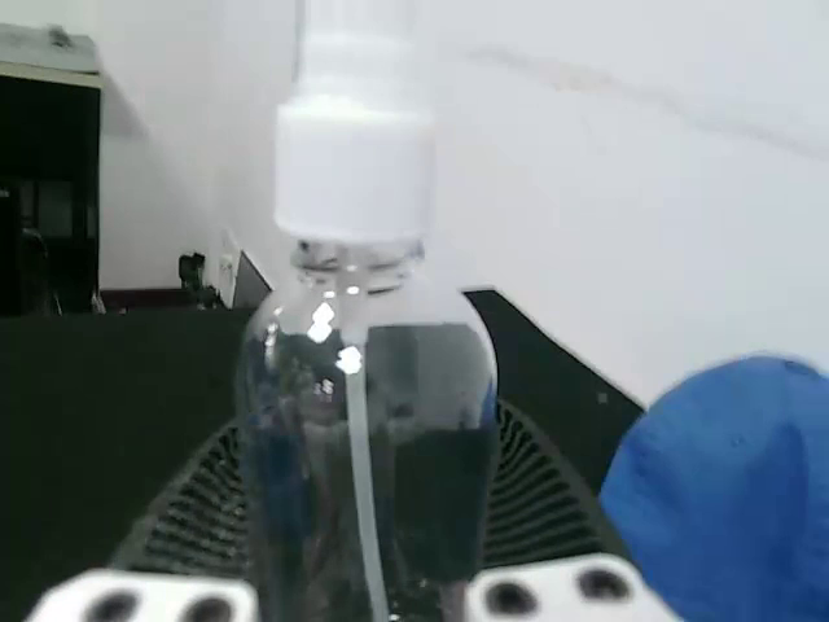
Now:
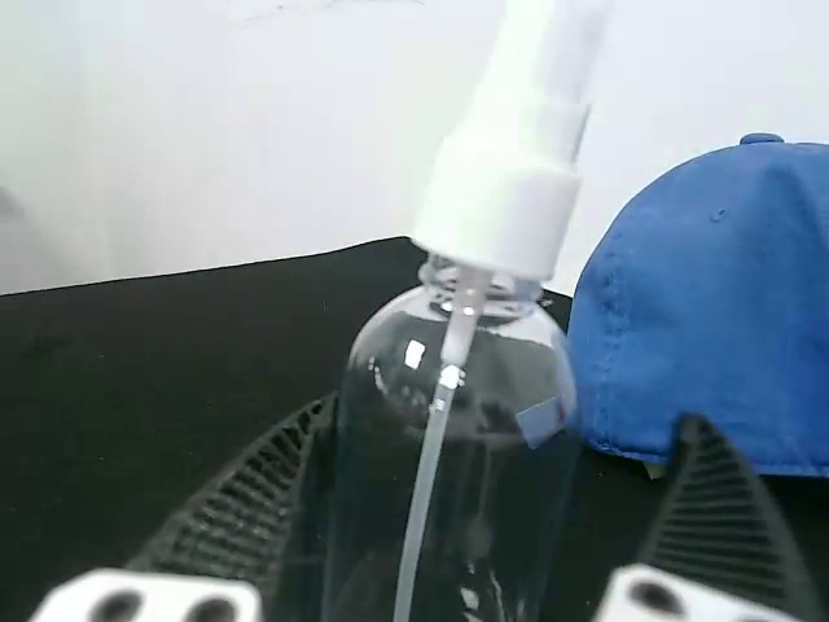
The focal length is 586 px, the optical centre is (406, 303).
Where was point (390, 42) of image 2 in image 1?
[516, 128]
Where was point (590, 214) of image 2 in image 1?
[655, 331]
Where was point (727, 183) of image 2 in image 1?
[754, 409]
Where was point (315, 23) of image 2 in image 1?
[453, 87]
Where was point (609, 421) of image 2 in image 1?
hidden
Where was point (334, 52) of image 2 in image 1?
[464, 117]
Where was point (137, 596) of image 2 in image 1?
on the gripper
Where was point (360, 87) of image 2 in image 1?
[480, 155]
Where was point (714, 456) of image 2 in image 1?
on the gripper
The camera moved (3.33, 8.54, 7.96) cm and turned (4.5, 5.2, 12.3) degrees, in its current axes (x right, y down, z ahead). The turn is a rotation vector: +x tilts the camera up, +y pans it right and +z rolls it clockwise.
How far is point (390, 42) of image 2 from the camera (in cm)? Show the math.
Match in image 1: (516, 128)
Lens distortion: small
Without the rotation = (516, 128) rotated by (-4.5, -5.2, -12.3) degrees = (427, 165)
Parallax in y = 165 - 42 = 123 px
Pixels from centre = 165 - 303 = -138 px
Depth = (focal length * move down - pixels from centre * move ahead) / parallax = (586 * 8.54 - (-138) * 7.96) / 123 = (5004.44 - (-1098.48)) / 123 = 6102.92 / 123 = 49.6 cm
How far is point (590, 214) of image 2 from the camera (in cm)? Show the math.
Match in image 1: (655, 331)
Lens distortion: small
Without the rotation = (655, 331) rotated by (-4.5, -5.2, -12.3) degrees = (600, 329)
Parallax in y = 329 - 214 = 115 px
Pixels from centre = 329 - 303 = 26 px
Depth = (focal length * move down - pixels from centre * move ahead) / parallax = (586 * 8.54 - 26 * 7.96) / 115 = (5004.44 - 206.96) / 115 = 4797.48 / 115 = 41.7 cm
